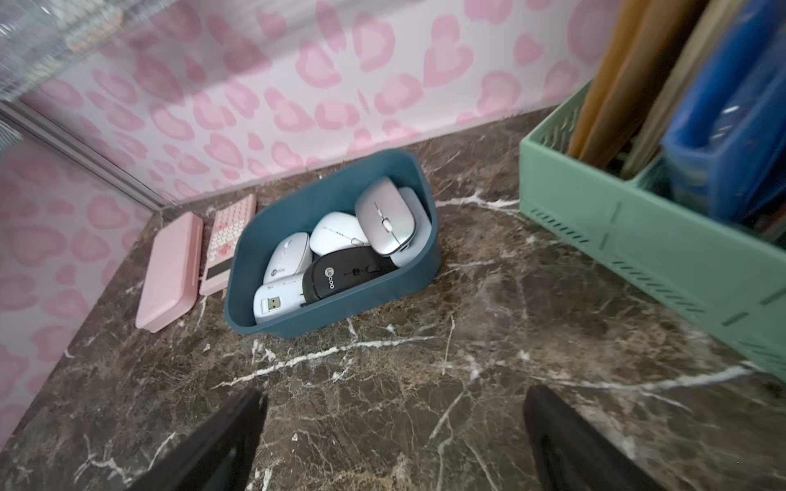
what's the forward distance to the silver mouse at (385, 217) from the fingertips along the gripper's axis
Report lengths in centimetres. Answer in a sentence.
The approach-axis offset between the TCP and the silver mouse at (385, 217) is 21.5 cm.

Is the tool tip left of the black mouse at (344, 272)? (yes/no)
no

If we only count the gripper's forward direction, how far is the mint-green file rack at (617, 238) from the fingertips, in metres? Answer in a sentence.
The mint-green file rack at (617, 238) lies ahead of the gripper tips, along the gripper axis, by 0.127 m.

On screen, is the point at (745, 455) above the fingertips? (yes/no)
No.

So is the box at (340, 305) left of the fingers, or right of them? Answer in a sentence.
Compared with the jaws, the box at (340, 305) is off to the left.

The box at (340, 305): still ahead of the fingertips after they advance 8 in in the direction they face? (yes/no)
no

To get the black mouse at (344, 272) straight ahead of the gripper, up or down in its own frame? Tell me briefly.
The gripper should go down.

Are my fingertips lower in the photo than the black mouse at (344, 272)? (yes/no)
Yes.

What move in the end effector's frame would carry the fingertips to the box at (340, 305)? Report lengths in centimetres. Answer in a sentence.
It's 5.0 cm to the left, 7.8 cm down and 15.1 cm forward in the gripper's frame.

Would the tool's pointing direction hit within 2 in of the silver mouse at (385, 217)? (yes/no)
yes

